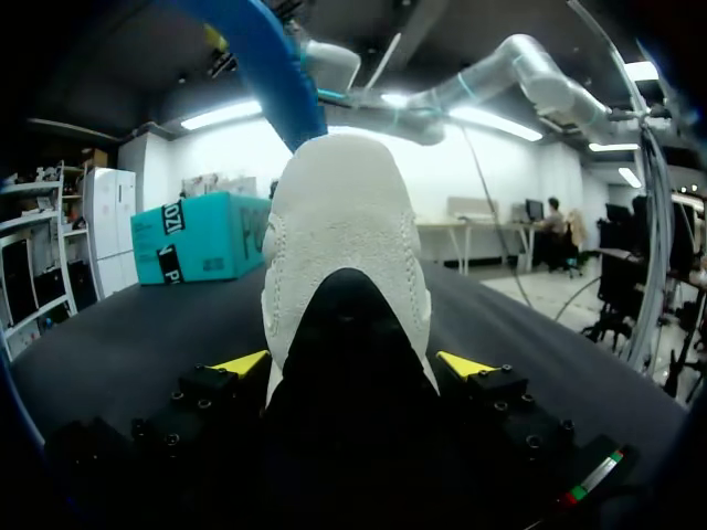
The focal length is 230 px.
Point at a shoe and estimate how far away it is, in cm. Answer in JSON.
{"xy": [343, 210], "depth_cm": 9.6}
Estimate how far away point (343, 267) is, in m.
0.091
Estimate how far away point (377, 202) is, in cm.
9.8
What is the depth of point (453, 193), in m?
3.143
